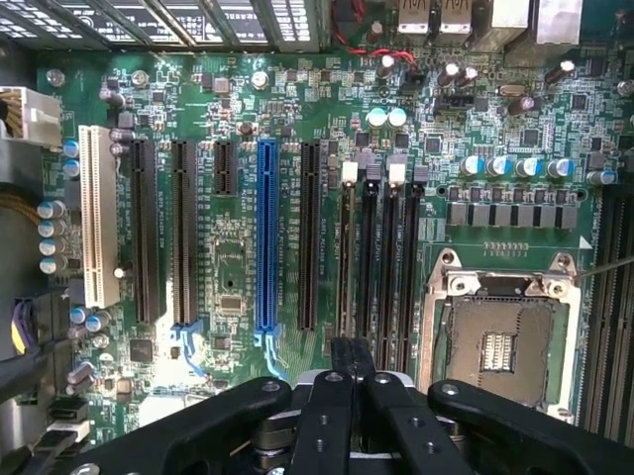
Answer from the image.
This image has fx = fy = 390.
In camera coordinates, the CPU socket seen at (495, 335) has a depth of 19.2 cm.
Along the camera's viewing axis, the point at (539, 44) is 15.0 cm out.
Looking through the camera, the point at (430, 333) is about 19.3 cm away.
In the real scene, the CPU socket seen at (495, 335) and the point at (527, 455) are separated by 11.5 cm, point to point.
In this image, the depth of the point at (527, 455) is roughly 8.4 cm.
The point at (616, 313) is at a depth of 18.8 cm.
